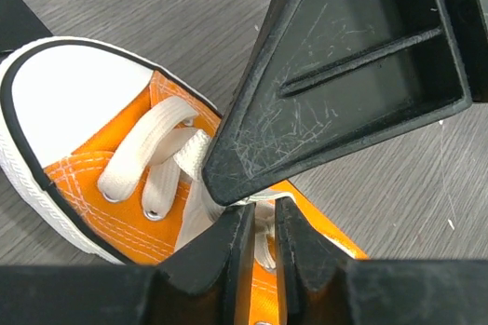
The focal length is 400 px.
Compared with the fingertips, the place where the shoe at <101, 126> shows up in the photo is higher.
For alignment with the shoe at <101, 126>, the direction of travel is left.
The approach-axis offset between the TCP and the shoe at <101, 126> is 2.7 cm.
